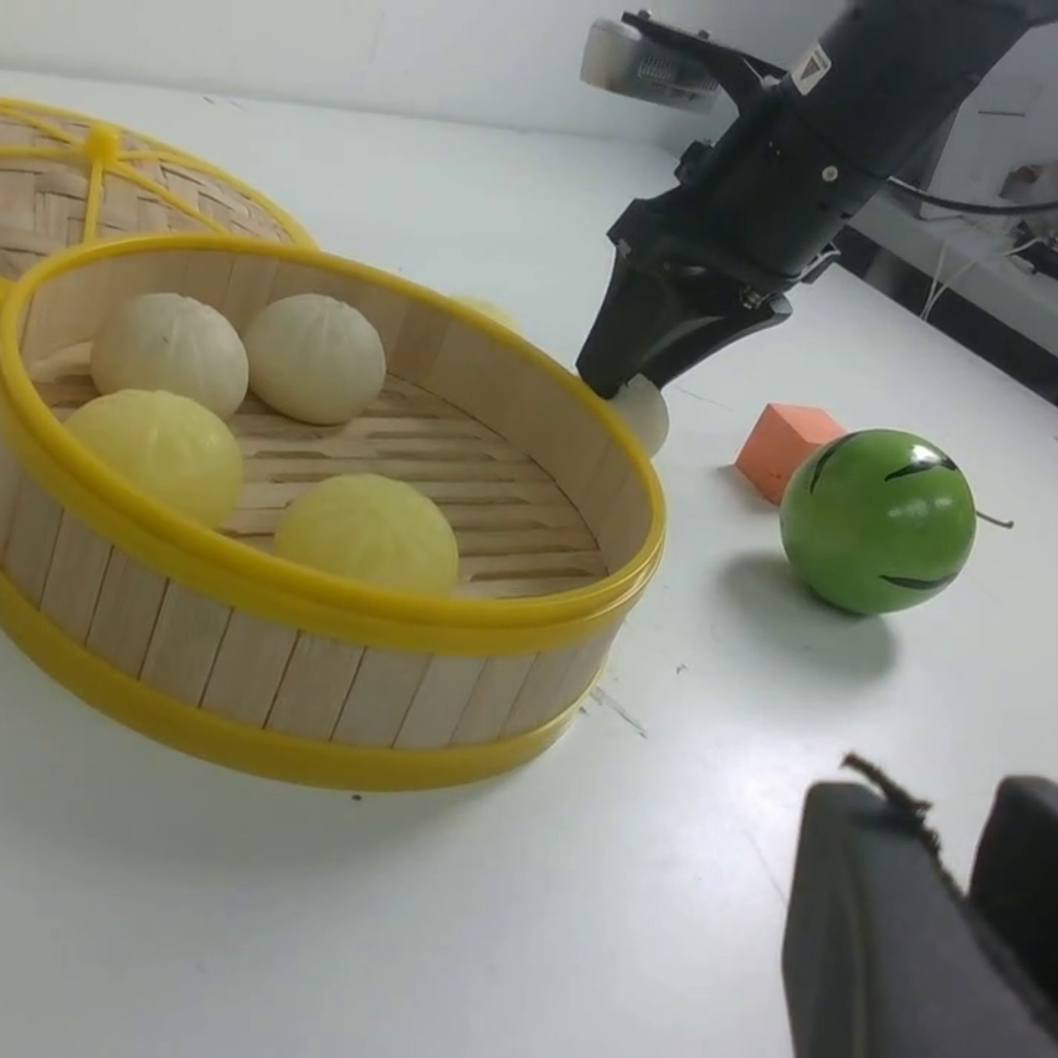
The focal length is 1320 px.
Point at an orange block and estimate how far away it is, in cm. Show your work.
Pixel: (797, 428)
Endpoints: (748, 480), (816, 408)
Size in pixels = sqrt((816 - 748)**2 + (480 - 408)**2) = 99 px
Actual size ~ 4.6 cm
Depth = focal length * actual size / size in pixels = 1320 * 4.6 / 99 = 61.3 cm
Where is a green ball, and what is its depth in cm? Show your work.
Pixel: (875, 504)
Endpoints: (811, 588), (945, 454)
Size in pixels = sqrt((945 - 811)**2 + (588 - 454)**2) = 190 px
Actual size ~ 7.4 cm
Depth = focal length * actual size / size in pixels = 1320 * 7.4 / 190 = 51.4 cm
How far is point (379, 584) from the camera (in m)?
0.368
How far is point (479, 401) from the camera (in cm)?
52.0
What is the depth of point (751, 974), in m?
0.369
